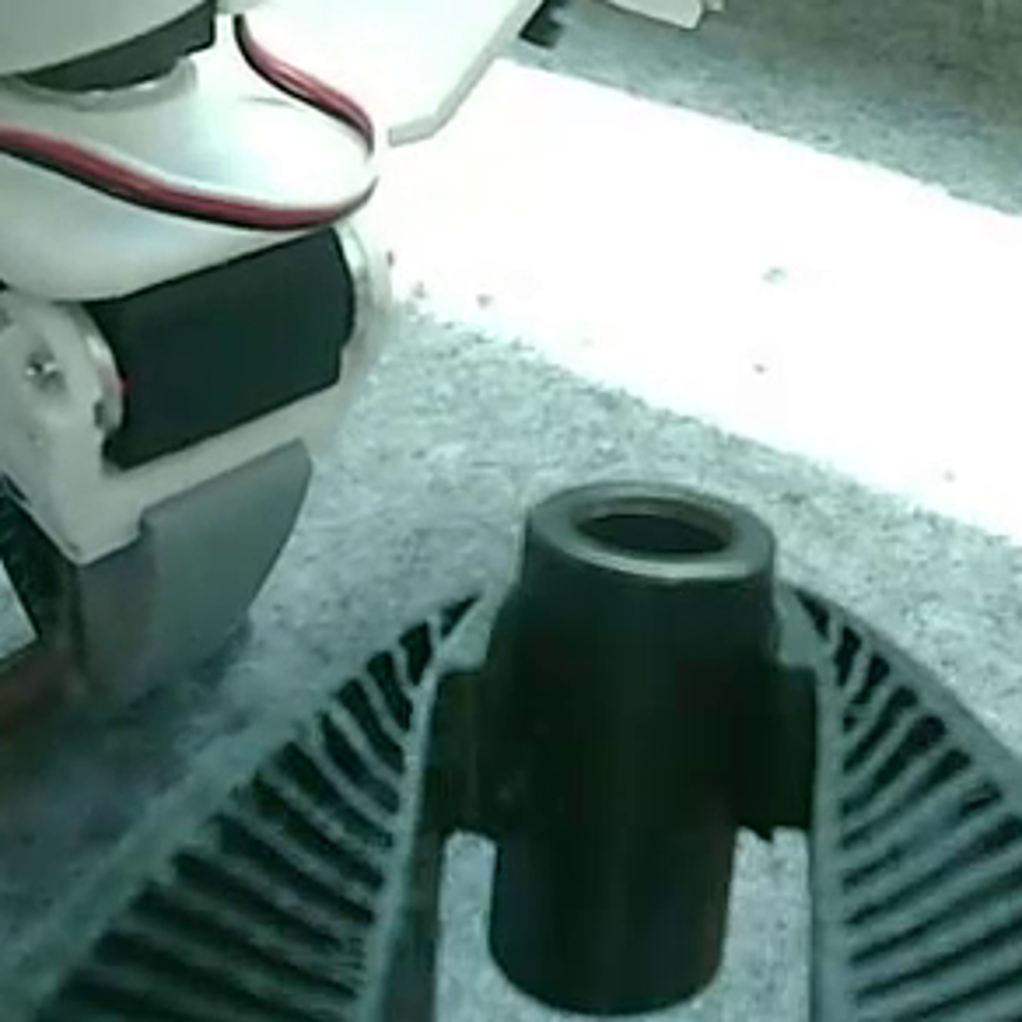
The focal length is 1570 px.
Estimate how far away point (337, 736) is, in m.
0.10
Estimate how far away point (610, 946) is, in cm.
12.0
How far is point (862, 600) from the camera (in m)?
0.27
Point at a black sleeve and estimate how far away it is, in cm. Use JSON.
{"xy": [624, 747], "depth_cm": 11.6}
